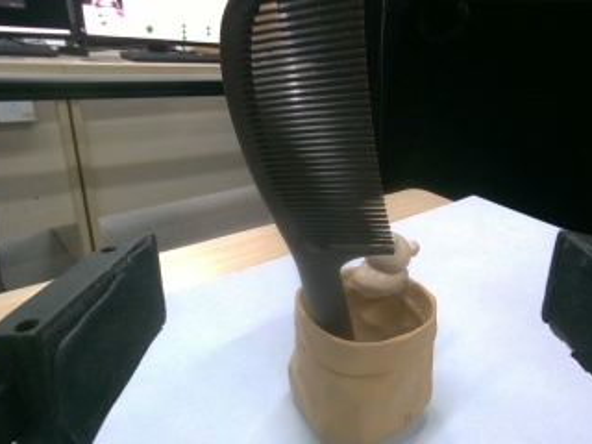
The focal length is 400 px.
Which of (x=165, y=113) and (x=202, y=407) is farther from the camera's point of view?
(x=165, y=113)

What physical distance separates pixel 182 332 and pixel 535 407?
0.794 ft

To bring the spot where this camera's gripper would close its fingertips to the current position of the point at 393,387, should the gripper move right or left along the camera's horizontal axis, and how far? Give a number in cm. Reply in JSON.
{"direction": "right", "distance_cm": 3.4}

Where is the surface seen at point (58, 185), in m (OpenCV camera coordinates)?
(-0.725, -0.110, 1.253)

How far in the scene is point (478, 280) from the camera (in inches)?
14.93

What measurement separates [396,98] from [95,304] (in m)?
1.494

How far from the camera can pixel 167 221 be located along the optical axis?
1731 mm

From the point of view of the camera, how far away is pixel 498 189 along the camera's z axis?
1223 millimetres

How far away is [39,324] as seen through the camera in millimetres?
60

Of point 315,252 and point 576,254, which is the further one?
point 315,252

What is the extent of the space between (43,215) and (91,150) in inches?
9.63

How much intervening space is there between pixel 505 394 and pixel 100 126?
1334 millimetres

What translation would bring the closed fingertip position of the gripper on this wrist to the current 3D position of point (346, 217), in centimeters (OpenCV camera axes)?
(0.5, -0.9, 4.1)

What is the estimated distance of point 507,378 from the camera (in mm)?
268

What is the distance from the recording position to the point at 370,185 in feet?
0.484

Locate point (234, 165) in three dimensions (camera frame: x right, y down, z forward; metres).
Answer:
(-0.247, -0.227, 1.631)

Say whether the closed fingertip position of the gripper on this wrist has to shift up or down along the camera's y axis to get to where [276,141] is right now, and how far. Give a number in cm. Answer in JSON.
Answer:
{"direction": "up", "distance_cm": 3.6}

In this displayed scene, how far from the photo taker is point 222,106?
4.921 feet

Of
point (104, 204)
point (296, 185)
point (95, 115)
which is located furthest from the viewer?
point (104, 204)

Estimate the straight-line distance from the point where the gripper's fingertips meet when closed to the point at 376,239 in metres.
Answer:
0.049

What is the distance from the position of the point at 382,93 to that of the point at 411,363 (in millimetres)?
1314

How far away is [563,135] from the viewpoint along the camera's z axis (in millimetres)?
1015

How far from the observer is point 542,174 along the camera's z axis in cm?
107.8

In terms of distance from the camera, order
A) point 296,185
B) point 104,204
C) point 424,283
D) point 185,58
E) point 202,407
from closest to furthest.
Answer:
point 296,185 < point 202,407 < point 424,283 < point 104,204 < point 185,58

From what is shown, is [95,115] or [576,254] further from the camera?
[95,115]

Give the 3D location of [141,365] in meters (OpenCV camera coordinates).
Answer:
(-0.099, 0.093, 0.263)

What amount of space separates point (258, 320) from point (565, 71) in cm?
109.7
